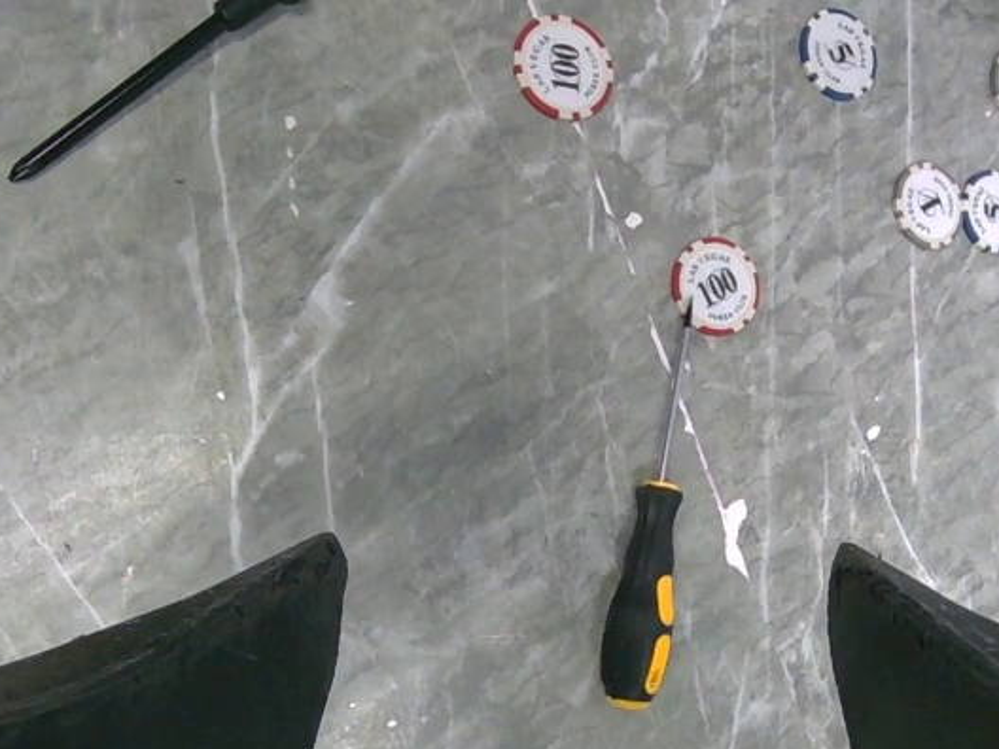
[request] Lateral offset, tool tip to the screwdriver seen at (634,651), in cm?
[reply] 1.1 cm right to line up with the screwdriver seen at (634,651).
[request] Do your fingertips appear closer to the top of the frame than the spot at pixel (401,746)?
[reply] Yes.
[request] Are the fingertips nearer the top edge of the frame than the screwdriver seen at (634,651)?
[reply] Yes.
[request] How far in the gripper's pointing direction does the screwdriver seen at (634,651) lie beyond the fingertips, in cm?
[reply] Something like 5.2 cm.
